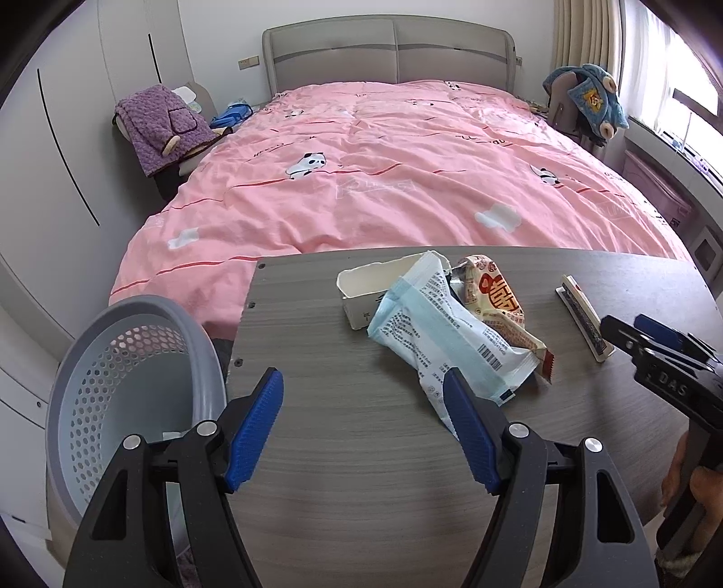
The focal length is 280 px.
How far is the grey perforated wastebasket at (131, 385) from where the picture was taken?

It's about 266 mm away.

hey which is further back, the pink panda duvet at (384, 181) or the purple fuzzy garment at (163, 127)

The purple fuzzy garment is more distant.

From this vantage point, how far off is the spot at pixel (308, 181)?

Looks like 498 mm.

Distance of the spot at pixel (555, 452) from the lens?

63 mm from the camera.

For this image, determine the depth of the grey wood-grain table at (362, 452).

Depth: 161 mm.

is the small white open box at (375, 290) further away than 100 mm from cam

Yes.

